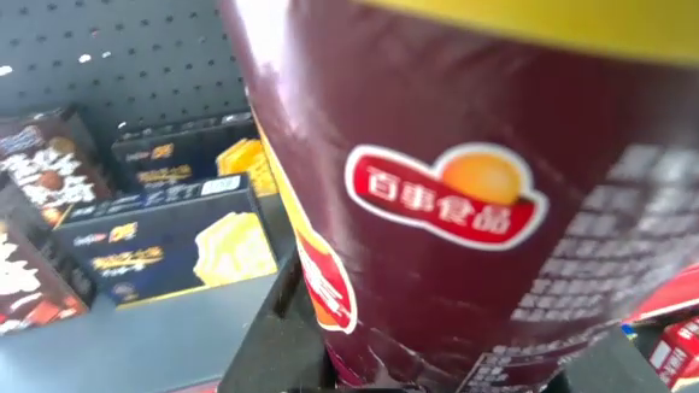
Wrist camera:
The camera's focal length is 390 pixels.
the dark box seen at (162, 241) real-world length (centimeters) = 15.8
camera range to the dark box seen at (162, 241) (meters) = 0.343
